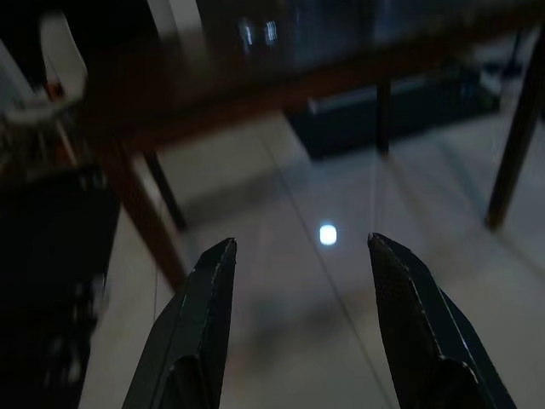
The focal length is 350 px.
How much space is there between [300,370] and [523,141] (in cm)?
78.6

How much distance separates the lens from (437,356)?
0.222 feet

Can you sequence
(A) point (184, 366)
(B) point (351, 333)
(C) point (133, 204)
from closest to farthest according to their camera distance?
(A) point (184, 366), (C) point (133, 204), (B) point (351, 333)

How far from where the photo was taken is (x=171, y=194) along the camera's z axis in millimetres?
1191

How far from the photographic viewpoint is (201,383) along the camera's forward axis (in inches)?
2.70

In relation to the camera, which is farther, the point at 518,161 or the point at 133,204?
the point at 518,161

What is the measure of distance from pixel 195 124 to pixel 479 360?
1.600 ft

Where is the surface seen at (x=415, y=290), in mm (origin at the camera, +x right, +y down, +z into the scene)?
(32, 20, 80)

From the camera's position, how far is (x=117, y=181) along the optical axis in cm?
53.2

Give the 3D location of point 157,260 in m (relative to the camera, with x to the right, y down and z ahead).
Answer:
(-0.215, 0.103, 0.635)

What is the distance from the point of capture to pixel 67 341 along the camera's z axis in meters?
0.939

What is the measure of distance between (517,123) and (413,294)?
99.5 centimetres

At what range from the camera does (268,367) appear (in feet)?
2.756

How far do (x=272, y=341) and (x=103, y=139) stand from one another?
0.639 meters

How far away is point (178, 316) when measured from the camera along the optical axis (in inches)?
3.02

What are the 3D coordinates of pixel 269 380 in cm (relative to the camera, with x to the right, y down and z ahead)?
(-1.3, 41.6, 81.8)

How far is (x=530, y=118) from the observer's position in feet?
2.721

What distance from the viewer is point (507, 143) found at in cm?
90.2

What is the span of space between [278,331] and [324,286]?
0.183 m

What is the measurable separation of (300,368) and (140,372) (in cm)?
84.5

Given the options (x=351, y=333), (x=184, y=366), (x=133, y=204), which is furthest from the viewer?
(x=351, y=333)

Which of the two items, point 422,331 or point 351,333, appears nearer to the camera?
point 422,331

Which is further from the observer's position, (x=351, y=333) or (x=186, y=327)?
(x=351, y=333)
